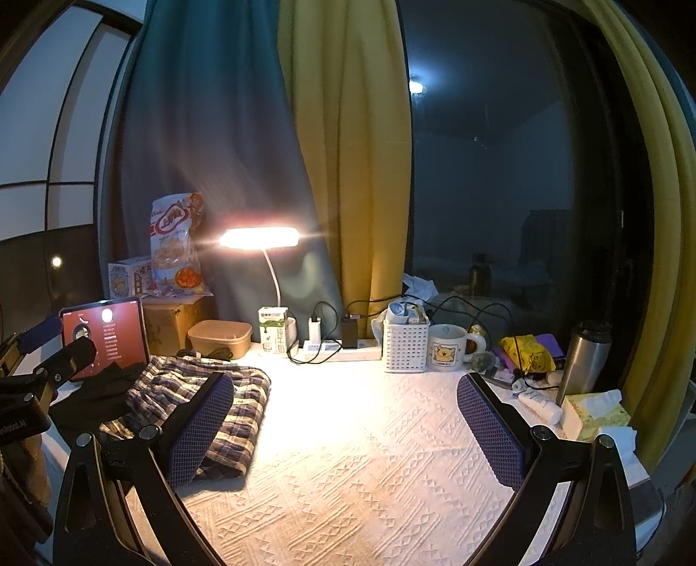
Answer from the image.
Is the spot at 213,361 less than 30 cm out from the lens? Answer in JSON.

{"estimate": false}

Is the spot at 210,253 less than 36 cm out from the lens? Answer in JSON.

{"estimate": false}

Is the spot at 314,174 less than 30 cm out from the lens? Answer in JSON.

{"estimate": false}

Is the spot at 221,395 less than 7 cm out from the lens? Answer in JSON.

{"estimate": false}

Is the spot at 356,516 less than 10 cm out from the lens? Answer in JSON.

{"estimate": false}

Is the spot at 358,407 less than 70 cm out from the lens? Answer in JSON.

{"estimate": true}

